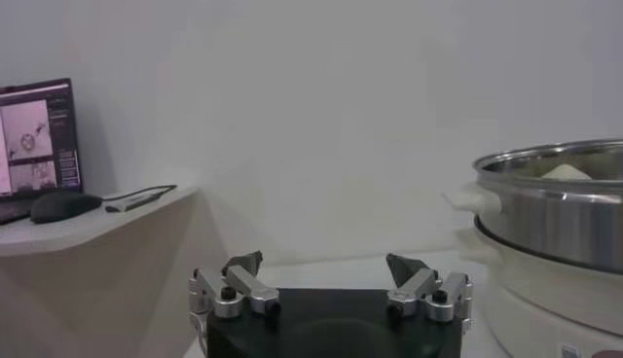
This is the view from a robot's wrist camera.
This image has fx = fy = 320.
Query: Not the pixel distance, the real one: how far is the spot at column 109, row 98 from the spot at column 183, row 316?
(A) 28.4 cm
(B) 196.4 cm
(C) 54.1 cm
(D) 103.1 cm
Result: C
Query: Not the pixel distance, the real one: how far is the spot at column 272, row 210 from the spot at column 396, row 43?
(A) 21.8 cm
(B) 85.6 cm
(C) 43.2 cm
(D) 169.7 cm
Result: C
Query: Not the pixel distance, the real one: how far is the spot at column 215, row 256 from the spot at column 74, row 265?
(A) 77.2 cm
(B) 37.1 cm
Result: B
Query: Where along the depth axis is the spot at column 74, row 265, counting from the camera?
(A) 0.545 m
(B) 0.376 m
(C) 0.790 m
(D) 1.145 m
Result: C
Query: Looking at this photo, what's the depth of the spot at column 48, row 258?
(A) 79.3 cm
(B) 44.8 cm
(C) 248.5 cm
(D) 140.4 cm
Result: A
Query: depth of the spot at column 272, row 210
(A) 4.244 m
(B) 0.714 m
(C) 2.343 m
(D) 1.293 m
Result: B
